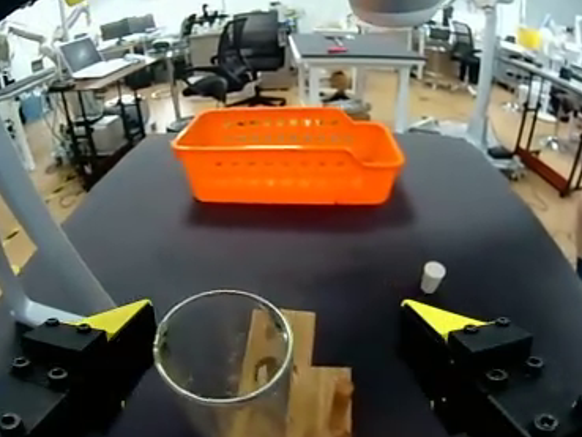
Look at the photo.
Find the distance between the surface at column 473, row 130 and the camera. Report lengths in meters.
Around 2.116 m.
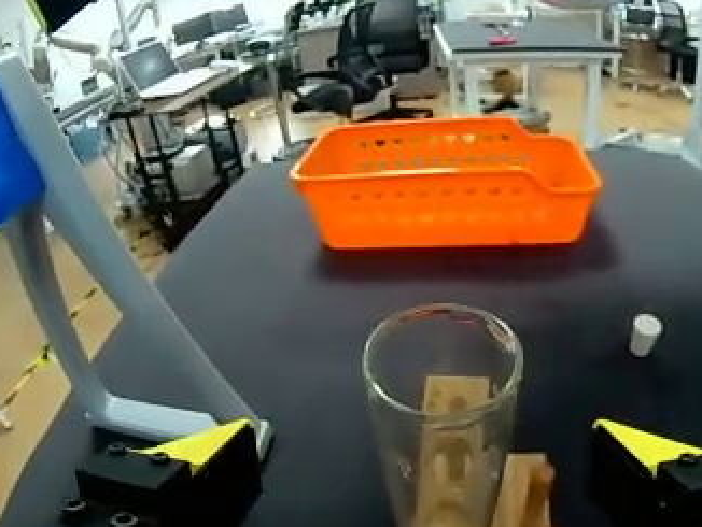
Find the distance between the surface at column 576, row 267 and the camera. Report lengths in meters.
Around 0.384 m.
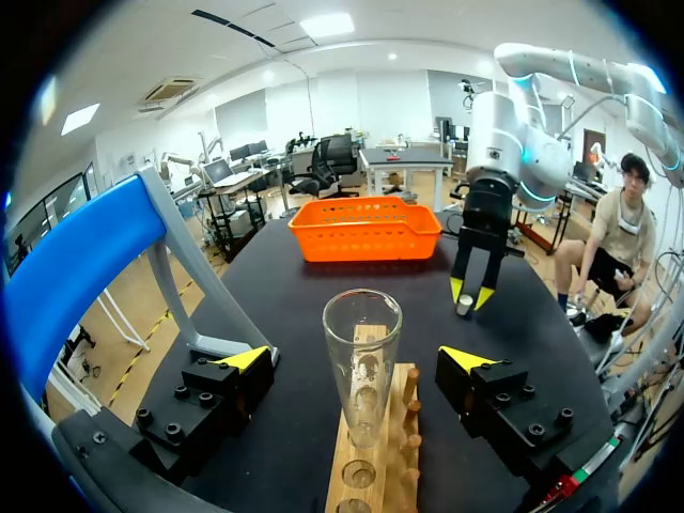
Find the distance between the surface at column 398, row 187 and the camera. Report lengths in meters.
Around 2.608 m.
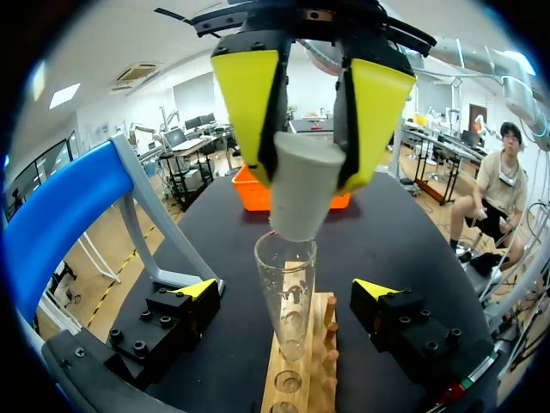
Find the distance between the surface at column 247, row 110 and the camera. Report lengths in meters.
Around 0.060 m.
